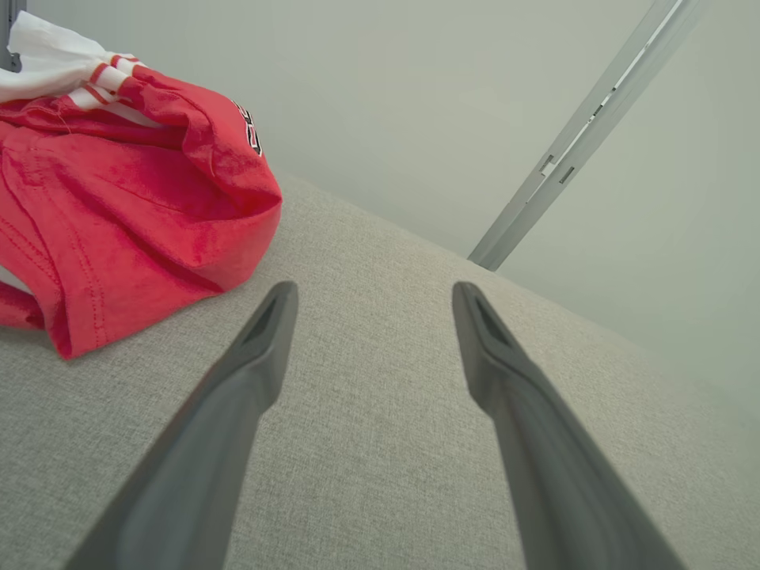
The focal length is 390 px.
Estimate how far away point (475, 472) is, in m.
0.243
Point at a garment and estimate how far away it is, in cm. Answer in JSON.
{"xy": [89, 198], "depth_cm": 20.8}
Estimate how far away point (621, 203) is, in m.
0.733
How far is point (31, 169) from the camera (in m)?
0.193
